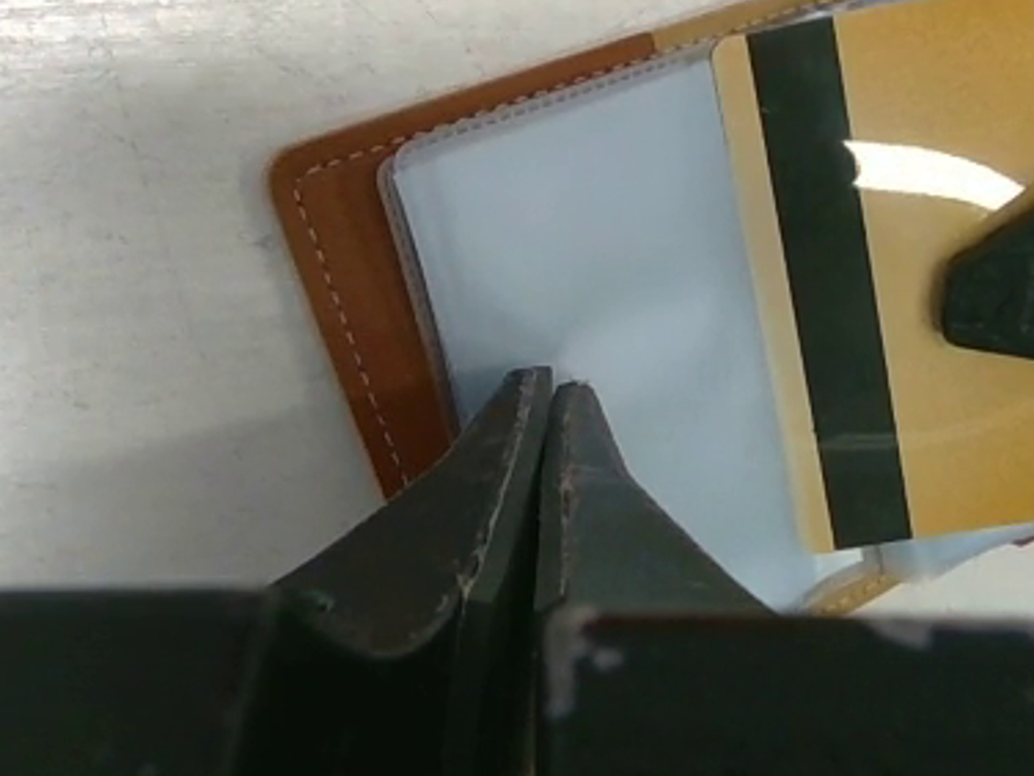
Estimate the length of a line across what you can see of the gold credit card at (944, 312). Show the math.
True size ≈ 8.3 cm
Edge pixels: (897, 4), (977, 526)
Size in the image = sqrt((977 - 897)^2 + (526 - 4)^2) = 528 px
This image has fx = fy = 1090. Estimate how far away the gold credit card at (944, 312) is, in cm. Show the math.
Distance = focal length * true size / size in the image = 1090 * 8.3 / 528 = 17.1 cm
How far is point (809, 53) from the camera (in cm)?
16.1
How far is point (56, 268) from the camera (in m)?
0.13
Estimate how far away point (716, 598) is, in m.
0.08
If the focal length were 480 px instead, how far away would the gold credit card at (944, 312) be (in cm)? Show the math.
Distance = focal length * true size / size in the image = 480 * 8.3 / 528 = 7.5 cm
